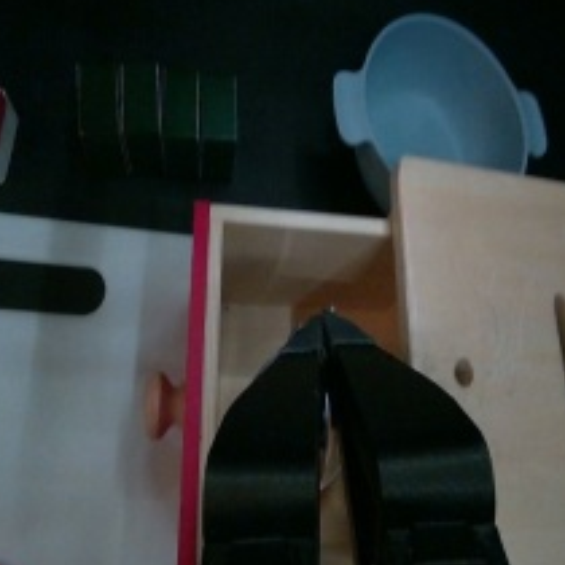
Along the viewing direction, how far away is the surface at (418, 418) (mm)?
79 millimetres, roughly.
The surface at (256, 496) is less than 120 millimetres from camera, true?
Yep.
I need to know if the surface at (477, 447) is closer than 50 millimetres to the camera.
Nope.
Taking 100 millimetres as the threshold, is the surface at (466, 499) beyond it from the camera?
Nope.
